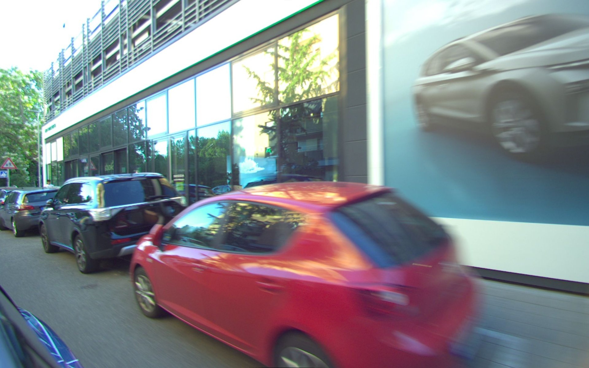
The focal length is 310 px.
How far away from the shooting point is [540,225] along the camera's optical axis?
3.68 m

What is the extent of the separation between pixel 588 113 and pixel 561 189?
0.86 meters

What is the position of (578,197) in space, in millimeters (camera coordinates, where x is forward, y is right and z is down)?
(3533, 3328, 168)

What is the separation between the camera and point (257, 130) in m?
35.5

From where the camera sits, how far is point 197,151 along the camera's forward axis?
9.22 metres

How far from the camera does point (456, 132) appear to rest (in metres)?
4.31

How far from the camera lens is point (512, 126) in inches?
154

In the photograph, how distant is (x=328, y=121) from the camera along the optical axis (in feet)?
78.8

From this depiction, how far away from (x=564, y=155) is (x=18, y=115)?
4182 cm

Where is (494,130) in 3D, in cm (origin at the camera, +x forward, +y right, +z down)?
(406, 271, -67)

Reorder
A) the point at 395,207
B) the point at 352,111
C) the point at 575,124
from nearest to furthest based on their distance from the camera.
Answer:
the point at 395,207 → the point at 575,124 → the point at 352,111

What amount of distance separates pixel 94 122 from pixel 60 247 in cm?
1023

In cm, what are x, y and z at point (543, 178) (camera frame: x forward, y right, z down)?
(374, 309, -6)

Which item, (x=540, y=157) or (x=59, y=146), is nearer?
(x=540, y=157)

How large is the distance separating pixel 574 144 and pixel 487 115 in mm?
955

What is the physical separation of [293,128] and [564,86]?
20.8 m

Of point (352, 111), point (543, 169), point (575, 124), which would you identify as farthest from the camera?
point (352, 111)

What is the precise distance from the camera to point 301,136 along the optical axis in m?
28.1

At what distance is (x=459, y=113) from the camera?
14.2ft

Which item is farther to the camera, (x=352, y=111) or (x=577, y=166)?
(x=352, y=111)

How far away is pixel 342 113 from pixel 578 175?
345 cm

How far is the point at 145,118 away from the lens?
11468mm

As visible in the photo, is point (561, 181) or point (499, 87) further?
point (499, 87)
